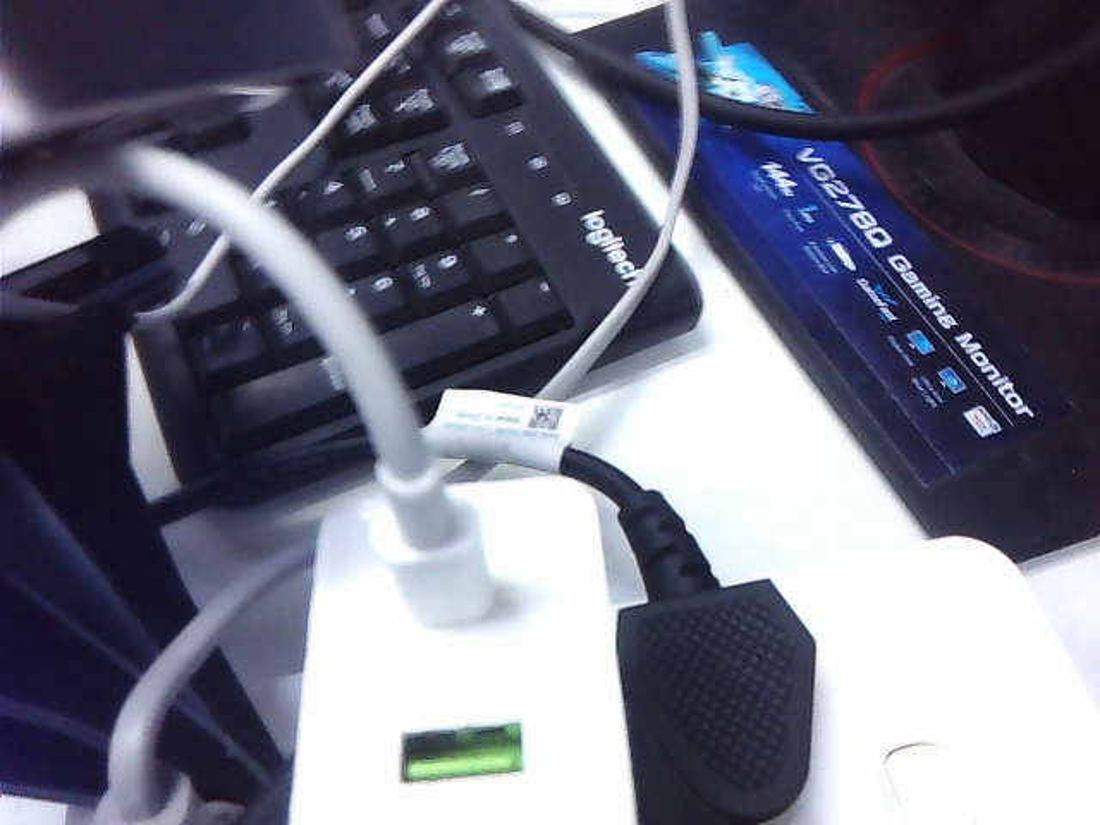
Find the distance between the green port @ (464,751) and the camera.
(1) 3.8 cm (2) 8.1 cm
(2) 8.1 cm
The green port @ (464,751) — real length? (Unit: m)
0.012 m
